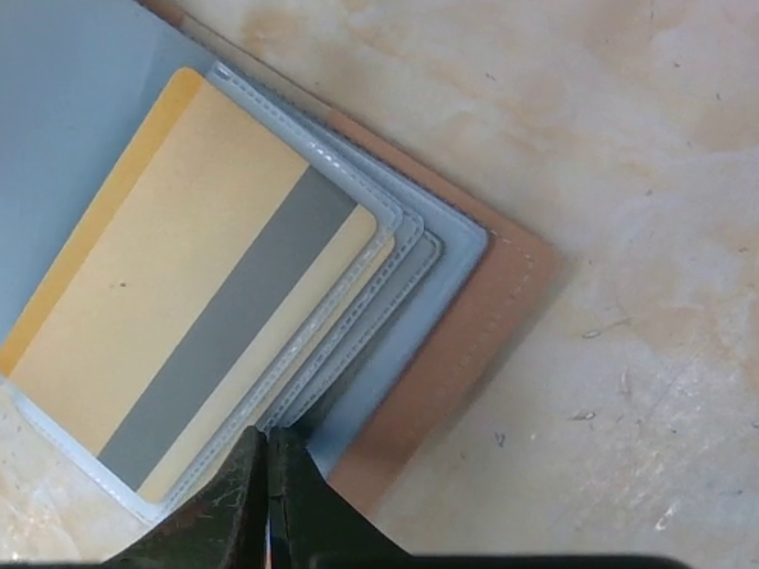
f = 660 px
| estimated width of the gold grey-striped credit card | 55 millimeters. |
| camera-to-gold grey-striped credit card distance | 144 millimeters. |
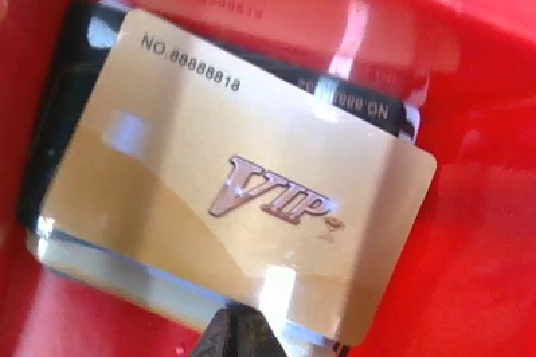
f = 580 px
| estimated width of the gold credit card at <226, 180> | 54 millimeters. |
| camera-to-gold credit card at <226, 180> distance | 141 millimeters. |
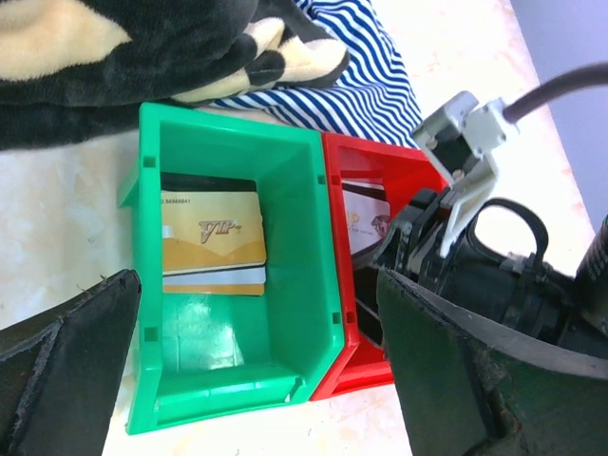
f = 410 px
| camera-to-green bin distance | 297 millimeters. |
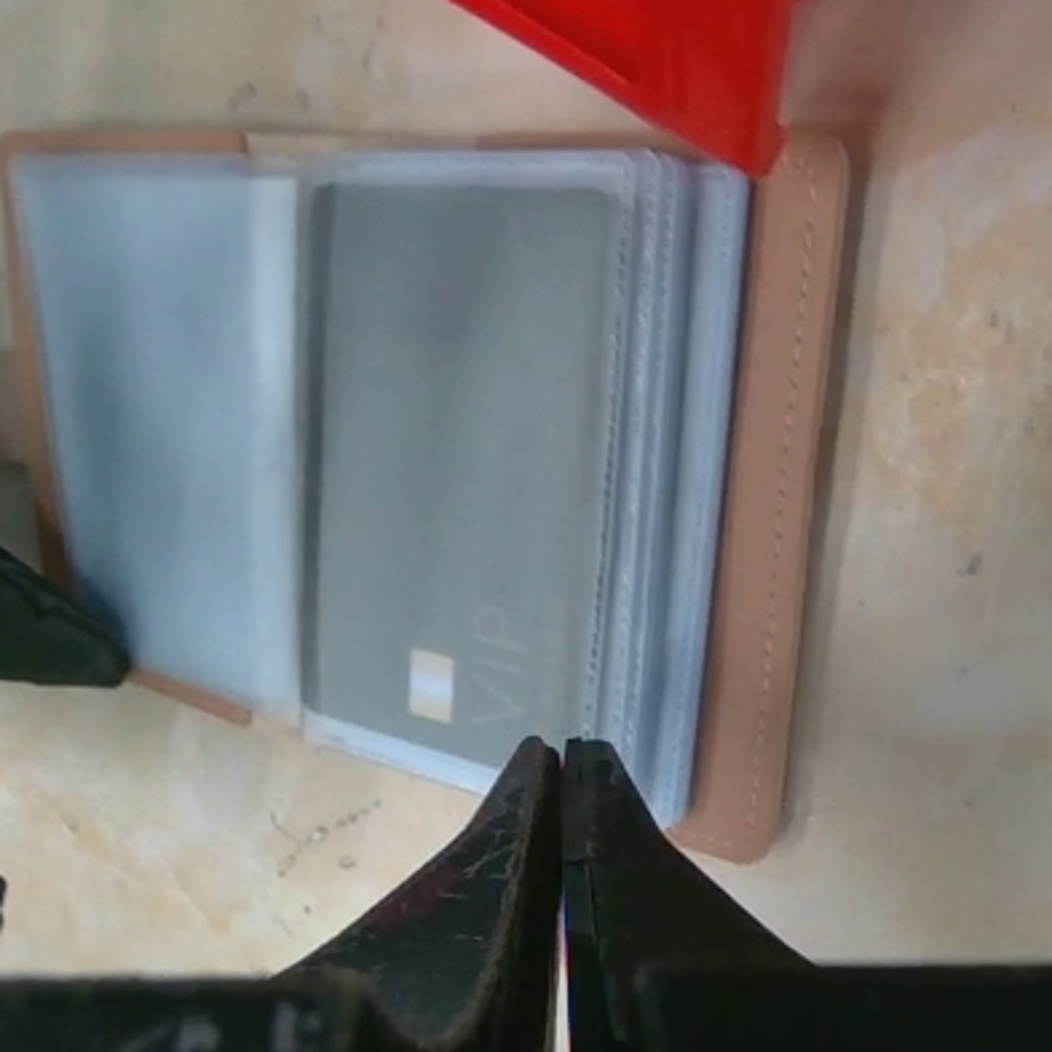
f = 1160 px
| camera-to-silvery-grey credit card distance | 177 millimeters. |
